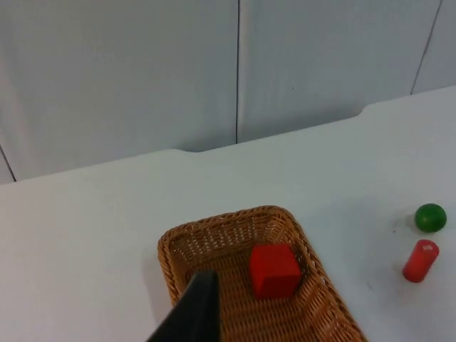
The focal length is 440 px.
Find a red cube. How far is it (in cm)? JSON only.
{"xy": [274, 267], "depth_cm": 52.9}
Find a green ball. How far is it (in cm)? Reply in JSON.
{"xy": [429, 215], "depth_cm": 64.0}
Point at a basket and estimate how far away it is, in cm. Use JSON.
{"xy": [217, 244], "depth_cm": 59.6}
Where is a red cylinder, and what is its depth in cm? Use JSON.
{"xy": [425, 253], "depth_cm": 55.9}
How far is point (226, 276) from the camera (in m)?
0.581
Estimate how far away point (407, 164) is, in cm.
77.8
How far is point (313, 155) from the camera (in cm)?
79.1
